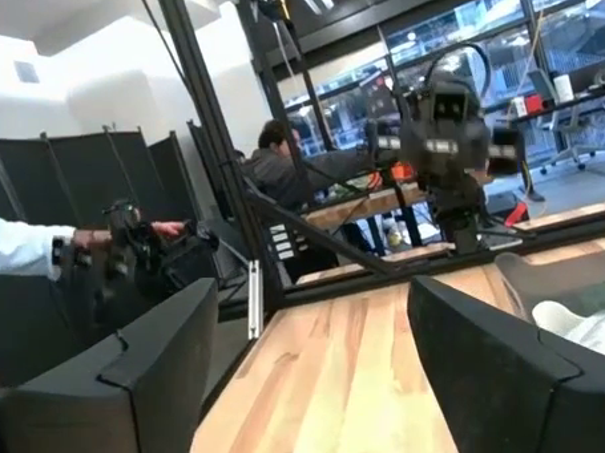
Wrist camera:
Q1. Quick sanity check: the spot at pixel column 474, row 424 more than 20 cm out from the camera? True or false?
A1. false

Q2. Are the camera and the table at column 323, row 369 separated by more than 26 cm? True or false?
A2. true

Q3. So is the spot at pixel column 521, row 165 further from the camera than 20 cm, would you say? True or false?
A3. true

